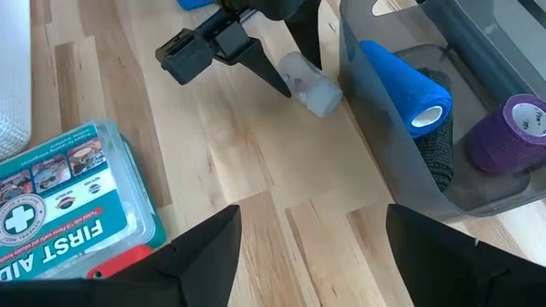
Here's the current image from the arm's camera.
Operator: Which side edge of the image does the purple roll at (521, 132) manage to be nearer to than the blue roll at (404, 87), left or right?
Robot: right
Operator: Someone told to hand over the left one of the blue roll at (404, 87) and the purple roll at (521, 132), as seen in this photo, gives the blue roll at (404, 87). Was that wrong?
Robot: no
